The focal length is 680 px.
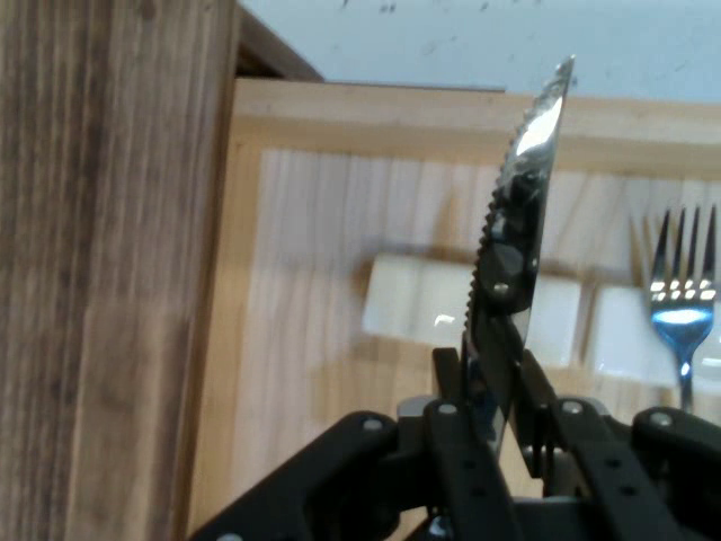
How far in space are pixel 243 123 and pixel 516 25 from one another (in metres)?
0.167

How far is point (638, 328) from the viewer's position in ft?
1.050

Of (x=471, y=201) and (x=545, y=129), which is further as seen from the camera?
(x=471, y=201)

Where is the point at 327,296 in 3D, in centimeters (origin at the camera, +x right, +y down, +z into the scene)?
(-1.9, 1.5, 38.0)

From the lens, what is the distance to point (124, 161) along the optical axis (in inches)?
11.27

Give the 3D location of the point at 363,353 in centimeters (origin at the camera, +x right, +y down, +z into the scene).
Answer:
(0.1, 4.6, 37.5)

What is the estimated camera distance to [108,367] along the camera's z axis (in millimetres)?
290

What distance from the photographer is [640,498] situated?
0.100 m

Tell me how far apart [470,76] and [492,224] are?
0.795 ft

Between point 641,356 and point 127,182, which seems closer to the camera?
point 127,182

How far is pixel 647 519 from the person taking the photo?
0.313ft

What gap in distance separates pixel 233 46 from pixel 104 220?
0.298ft

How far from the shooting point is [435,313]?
345 millimetres

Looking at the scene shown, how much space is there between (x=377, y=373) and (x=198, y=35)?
19.5 centimetres

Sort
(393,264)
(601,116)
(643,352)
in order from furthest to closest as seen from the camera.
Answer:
(393,264), (643,352), (601,116)

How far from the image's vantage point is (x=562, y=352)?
328mm

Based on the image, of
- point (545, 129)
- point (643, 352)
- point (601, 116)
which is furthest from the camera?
point (643, 352)

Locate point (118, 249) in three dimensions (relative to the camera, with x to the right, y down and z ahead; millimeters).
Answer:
(-102, -8, 287)

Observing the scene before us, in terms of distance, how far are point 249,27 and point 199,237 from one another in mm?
96

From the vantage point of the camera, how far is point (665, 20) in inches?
13.92

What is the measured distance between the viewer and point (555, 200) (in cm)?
34.8

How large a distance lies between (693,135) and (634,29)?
13.2 centimetres

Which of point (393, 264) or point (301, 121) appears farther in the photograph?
point (393, 264)
